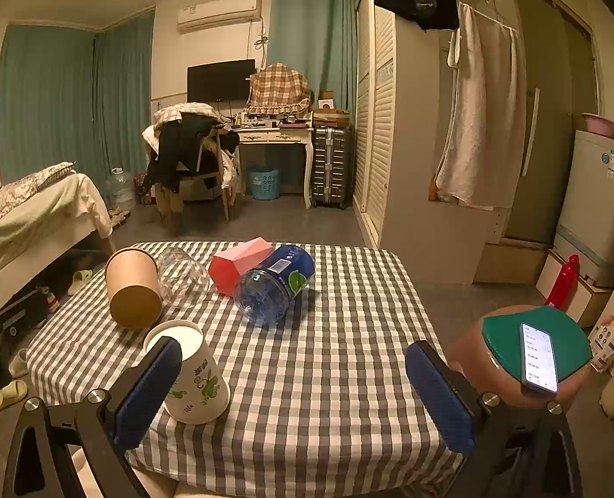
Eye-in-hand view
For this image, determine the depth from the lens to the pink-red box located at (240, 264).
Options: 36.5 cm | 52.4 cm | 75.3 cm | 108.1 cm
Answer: 36.5 cm
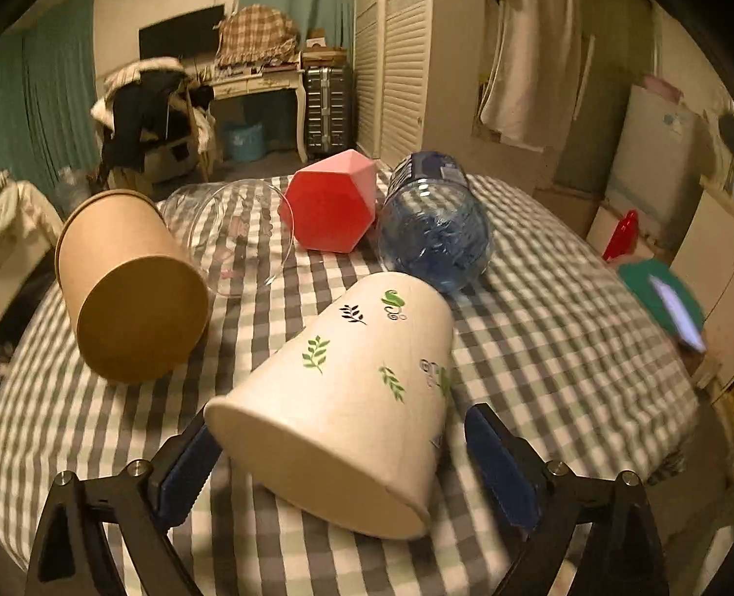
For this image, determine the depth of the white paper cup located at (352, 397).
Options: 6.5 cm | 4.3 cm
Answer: 6.5 cm
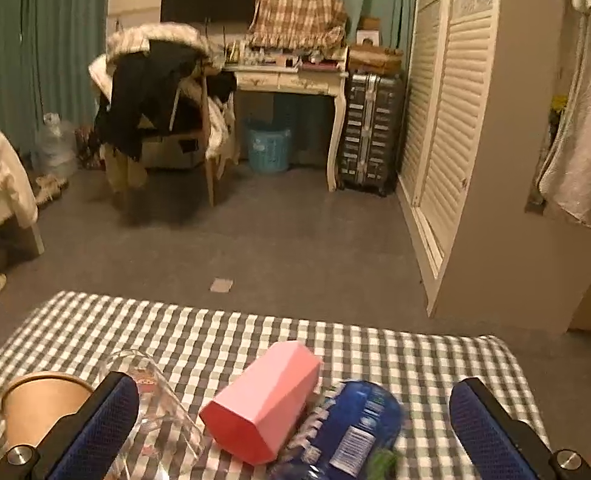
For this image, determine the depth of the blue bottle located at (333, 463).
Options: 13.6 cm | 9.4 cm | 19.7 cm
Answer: 19.7 cm
